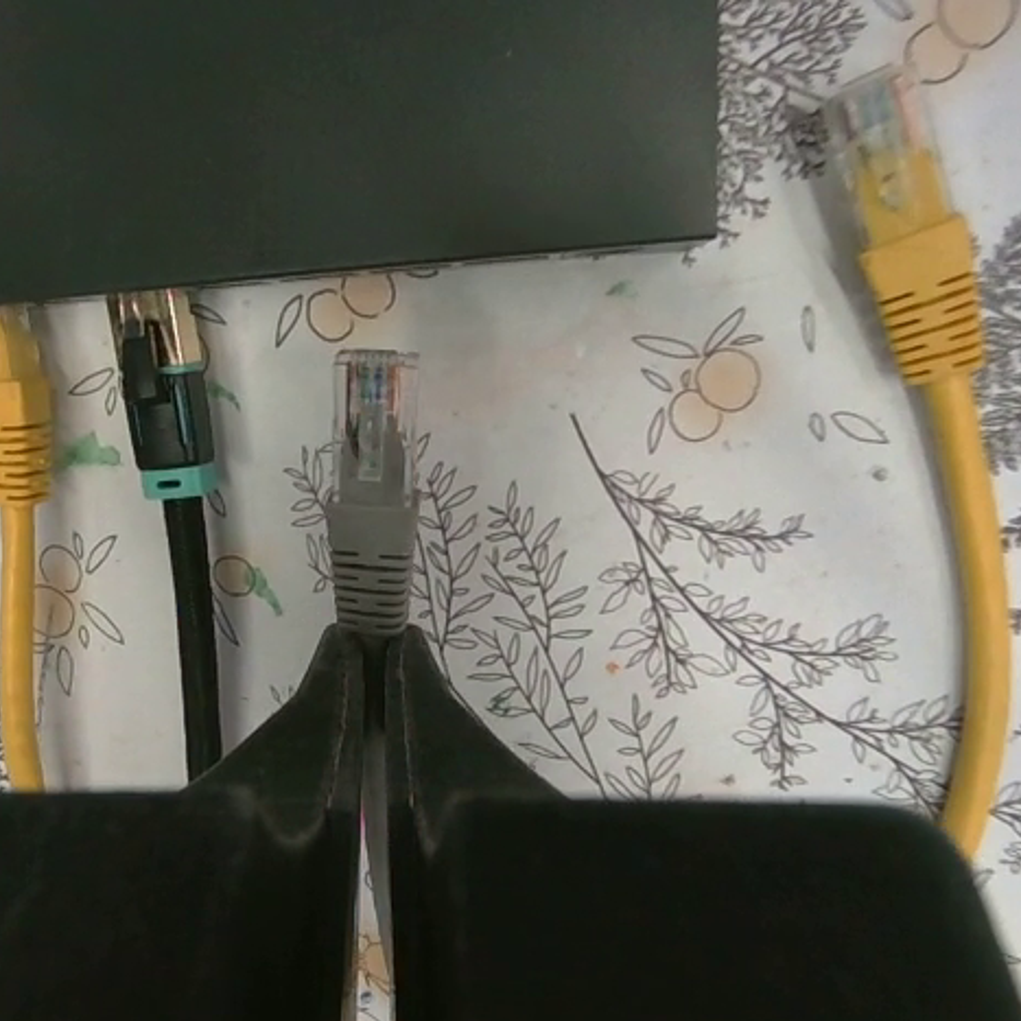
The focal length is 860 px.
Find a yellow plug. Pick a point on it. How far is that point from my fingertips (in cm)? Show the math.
Where the fingertips would meet: at (379, 645), depth ≈ 14.9 cm
Yellow plug: at (919, 256), depth ≈ 11.8 cm
Forward = object depth − fingertip depth = 11.8 − 14.9 = -3.1 cm
Right of the fingertips ≈ 7.5 cm
Down from the fingertips ≈ -5.8 cm
Total distance = √(forward² + right² + down²) = √((-3.1)² + 7.5² + (-5.8)²) = 10.0 cm
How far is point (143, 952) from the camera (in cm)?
3.1
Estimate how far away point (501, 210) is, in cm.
11.5
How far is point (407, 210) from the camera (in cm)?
11.7
